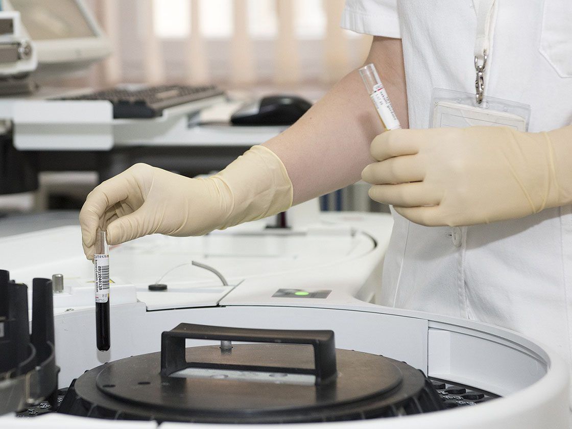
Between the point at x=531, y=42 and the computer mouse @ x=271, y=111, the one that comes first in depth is the point at x=531, y=42.
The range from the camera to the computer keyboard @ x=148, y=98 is 1616 millimeters.
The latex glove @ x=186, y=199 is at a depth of 1032 millimeters.
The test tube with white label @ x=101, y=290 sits 875 millimeters from the camera.
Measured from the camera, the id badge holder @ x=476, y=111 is 1021 millimeters away.
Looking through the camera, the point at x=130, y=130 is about 1674 millimeters away.
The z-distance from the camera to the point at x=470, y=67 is 1039 millimeters.
